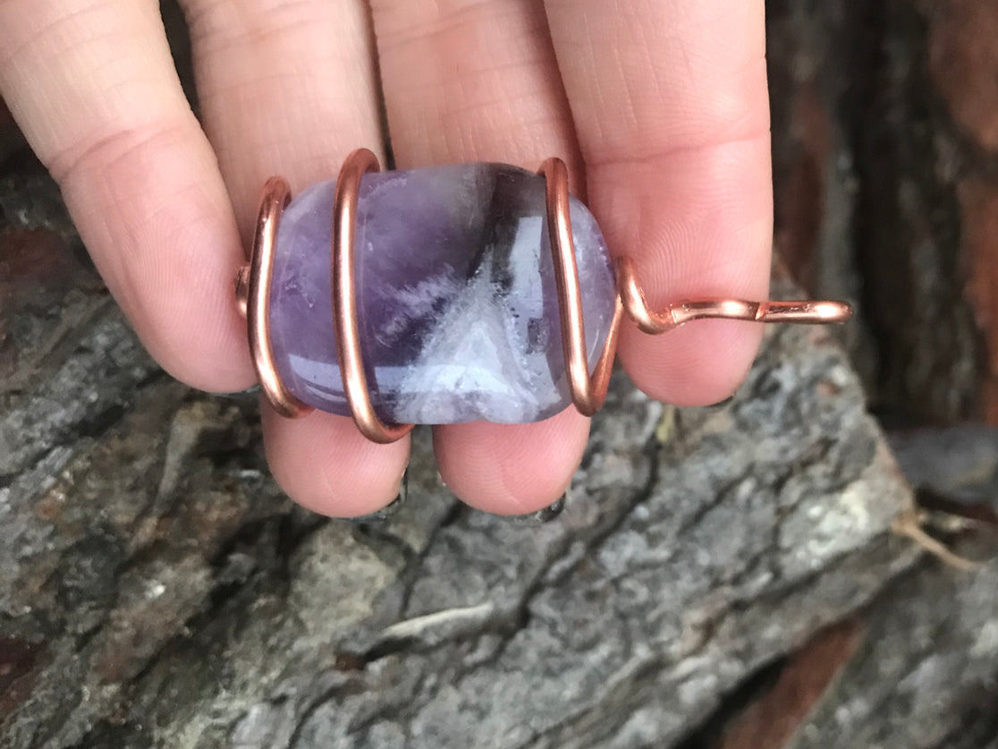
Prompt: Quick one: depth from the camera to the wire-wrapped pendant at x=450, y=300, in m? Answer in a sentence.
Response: From the viewpoint of this photo, the wire-wrapped pendant at x=450, y=300 is 0.150 m away.

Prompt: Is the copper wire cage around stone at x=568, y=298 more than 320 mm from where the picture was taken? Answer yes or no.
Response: No.

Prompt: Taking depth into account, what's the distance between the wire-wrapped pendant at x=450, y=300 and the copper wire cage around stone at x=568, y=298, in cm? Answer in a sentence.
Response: The actual distance between the wire-wrapped pendant at x=450, y=300 and the copper wire cage around stone at x=568, y=298 is close to 1.1 cm.

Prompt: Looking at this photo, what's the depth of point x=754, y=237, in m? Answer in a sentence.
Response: The z-distance from the camera to point x=754, y=237 is 0.166 m.

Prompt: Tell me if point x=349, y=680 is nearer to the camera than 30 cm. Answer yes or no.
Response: Yes.

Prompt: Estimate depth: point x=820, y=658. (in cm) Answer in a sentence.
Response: The distance from the camera to point x=820, y=658 is 19.5 cm.

